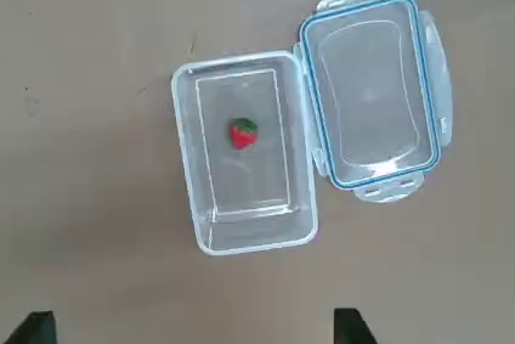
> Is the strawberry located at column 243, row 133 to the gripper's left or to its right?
right
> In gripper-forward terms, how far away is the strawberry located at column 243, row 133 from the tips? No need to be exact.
15 in
